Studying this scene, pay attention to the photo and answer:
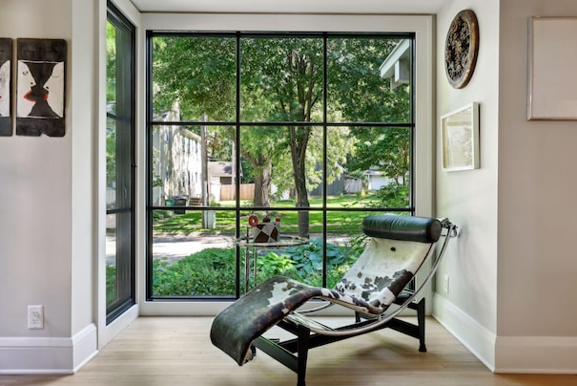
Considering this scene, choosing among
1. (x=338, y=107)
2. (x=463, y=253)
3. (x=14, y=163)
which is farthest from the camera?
(x=338, y=107)

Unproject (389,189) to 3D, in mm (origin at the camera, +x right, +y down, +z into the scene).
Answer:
(873, -29, 3679)

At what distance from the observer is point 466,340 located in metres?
2.92

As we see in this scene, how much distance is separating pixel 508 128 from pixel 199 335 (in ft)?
8.21

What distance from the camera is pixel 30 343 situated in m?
2.49

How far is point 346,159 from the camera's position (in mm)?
3667

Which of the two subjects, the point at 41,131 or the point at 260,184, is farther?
the point at 260,184

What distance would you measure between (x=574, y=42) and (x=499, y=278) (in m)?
1.45

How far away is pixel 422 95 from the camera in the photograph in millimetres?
3548

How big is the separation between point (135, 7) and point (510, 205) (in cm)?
312

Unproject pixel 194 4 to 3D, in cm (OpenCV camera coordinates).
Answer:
(-75, -149, 336)

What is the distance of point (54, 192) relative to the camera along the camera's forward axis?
2492 millimetres

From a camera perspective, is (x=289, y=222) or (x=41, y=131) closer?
(x=41, y=131)

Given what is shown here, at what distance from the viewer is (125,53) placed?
3367mm

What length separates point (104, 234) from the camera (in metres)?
2.89

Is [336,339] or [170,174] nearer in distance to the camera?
[336,339]

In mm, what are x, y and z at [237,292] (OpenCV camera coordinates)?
(-434, 856, 3664)

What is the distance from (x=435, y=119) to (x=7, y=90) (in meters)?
3.06

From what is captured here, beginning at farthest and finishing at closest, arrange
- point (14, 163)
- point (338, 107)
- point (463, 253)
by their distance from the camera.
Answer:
point (338, 107), point (463, 253), point (14, 163)

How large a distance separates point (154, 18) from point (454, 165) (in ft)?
8.77

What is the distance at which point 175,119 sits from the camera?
364 cm

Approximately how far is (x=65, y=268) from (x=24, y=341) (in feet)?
1.59

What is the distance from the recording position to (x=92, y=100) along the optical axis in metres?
2.76
